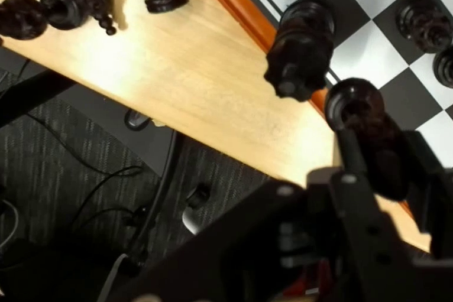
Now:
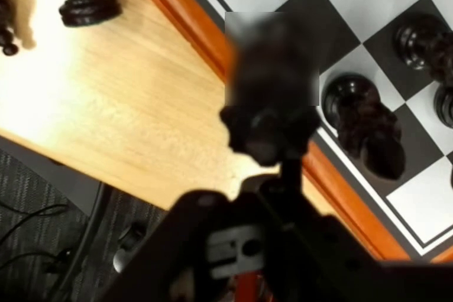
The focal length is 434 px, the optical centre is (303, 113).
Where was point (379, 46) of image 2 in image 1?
[385, 21]
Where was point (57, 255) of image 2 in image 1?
[134, 211]
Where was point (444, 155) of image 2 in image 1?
[443, 109]
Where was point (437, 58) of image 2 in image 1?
[418, 32]
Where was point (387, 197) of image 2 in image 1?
hidden
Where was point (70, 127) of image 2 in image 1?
[153, 88]
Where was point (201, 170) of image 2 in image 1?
[250, 121]
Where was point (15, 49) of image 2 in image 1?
[114, 31]
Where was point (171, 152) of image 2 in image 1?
[226, 107]
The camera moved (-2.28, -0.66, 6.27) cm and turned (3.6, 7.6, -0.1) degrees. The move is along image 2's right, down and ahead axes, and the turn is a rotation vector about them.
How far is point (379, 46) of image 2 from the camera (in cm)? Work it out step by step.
Same point in image 1: (385, 21)
Lens distortion: small
Without the rotation = (385, 21) rotated by (-3.6, -7.6, 0.1) degrees = (326, 51)
Parallax in x = 326 - 379 = -53 px
Pixels from centre = 326 - 303 = 23 px
Depth = (focal length * move right - pixels from centre * move ahead) / parallax = (434 * (-2.28) - 23 * 6.27) / (-53) = (-989.52 - 144.21) / (-53) = -1133.73 / (-53) = 21.4 cm
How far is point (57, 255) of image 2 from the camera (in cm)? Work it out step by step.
Same point in image 1: (134, 211)
Lens distortion: small
Without the rotation = (134, 211) rotated by (-3.6, -7.6, 0.1) degrees = (60, 247)
Parallax in y = 247 - 255 = -8 px, too small to triangulate
Depth ~ 140.0 cm
